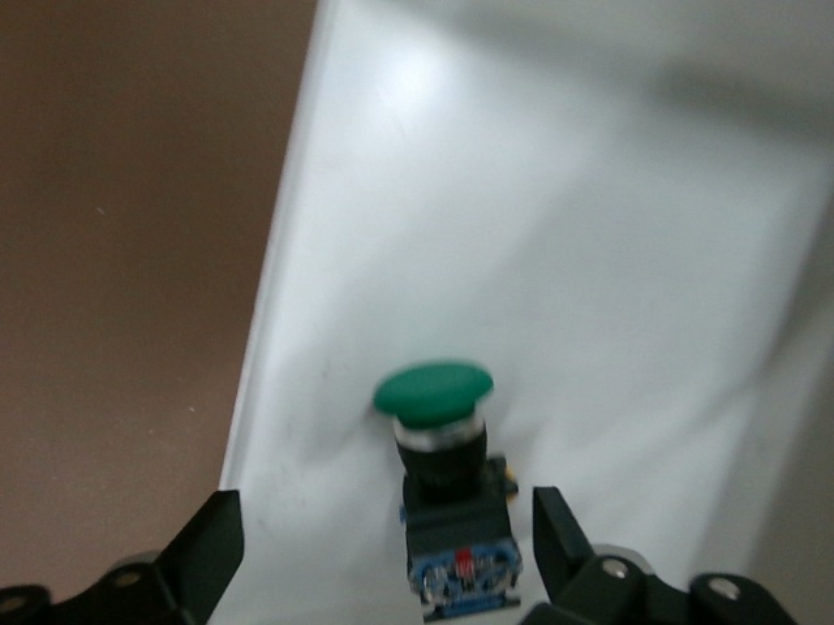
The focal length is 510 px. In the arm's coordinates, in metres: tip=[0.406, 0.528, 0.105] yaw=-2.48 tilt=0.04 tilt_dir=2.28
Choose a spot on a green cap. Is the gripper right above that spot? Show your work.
Green cap: at (435, 393)
Where the gripper would land: (393, 435)
Offset right in the picture ≈ 0.018 m
Offset up in the picture ≈ 0.019 m
Picture right, in the arm's axes = (cos(yaw), sin(yaw)) = (cos(-2.48), sin(-2.48)) = (-0.789, -0.614)
Picture up, in the arm's axes = (-sin(yaw), cos(yaw)) = (0.614, -0.789)
Move = offset right * picture right + offset up * picture up = 0.018 * (-0.789, -0.614) + 0.019 * (0.614, -0.789) = (-0.003, -0.026) m
Target = tip + move = (0.406, 0.528) + (-0.003, -0.026) = (0.403, 0.502) m
Distance to move = sqrt((-0.003)^2 + (-0.026)^2) = 0.026 m
Lined up (within 0.02 m)? 0.026 >= 0.02, so no
